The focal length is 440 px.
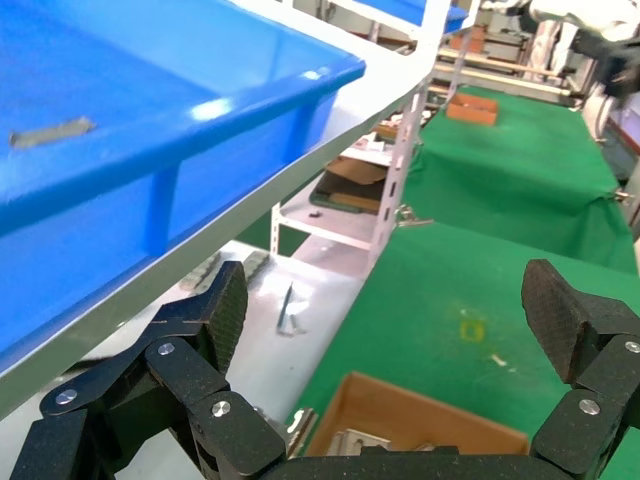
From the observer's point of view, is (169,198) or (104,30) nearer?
(169,198)

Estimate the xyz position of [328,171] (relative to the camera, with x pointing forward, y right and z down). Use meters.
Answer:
(2.037, 0.043, -0.319)

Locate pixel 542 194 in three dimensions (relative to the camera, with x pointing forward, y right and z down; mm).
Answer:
(1210, 642, -132)

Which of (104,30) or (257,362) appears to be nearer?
(104,30)

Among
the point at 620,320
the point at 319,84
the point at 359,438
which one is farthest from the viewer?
the point at 359,438

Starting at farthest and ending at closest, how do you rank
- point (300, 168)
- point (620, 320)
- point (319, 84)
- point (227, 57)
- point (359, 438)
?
1. point (359, 438)
2. point (227, 57)
3. point (300, 168)
4. point (319, 84)
5. point (620, 320)

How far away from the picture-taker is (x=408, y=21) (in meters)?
1.219

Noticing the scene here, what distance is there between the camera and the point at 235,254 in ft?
2.838

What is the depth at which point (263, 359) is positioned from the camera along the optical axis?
653mm

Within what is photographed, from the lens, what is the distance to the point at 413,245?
0.753 m

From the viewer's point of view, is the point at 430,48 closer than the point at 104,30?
No

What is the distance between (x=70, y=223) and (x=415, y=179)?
124.8 cm

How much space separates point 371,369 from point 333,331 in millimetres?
218

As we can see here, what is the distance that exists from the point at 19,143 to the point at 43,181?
14.3cm

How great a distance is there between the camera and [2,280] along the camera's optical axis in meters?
0.125

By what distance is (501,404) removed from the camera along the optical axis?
0.473 metres

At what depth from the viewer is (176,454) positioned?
515 millimetres

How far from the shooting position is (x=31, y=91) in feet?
0.906

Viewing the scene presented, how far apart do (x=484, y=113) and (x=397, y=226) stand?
3.268 feet

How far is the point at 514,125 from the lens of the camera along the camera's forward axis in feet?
5.363

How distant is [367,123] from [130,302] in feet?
0.957

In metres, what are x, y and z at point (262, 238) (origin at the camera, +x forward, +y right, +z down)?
(2.265, -0.291, -0.007)

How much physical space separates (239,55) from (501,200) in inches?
43.12
